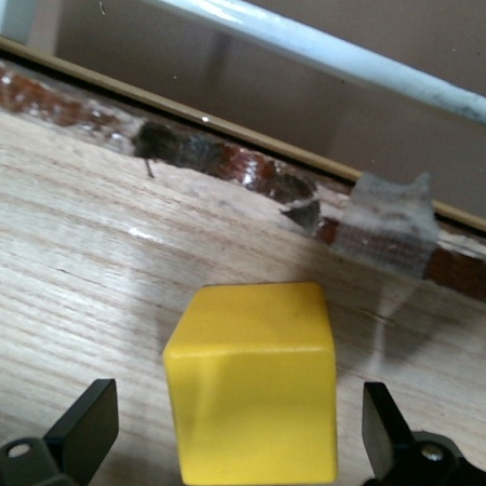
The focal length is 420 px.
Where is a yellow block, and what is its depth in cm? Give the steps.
Location: (251, 360)
Opposite edges: (168, 387), (335, 382)
Span in the image = √((335 - 168)² + (387 - 382)²) = 167 px
Physical span ≈ 4.8 cm
Depth = focal length × physical span / span in the image = 420 × 4.8 / 167 = 12.1 cm
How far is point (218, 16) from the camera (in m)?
0.11
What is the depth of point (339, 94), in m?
0.25
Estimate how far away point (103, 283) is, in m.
0.17
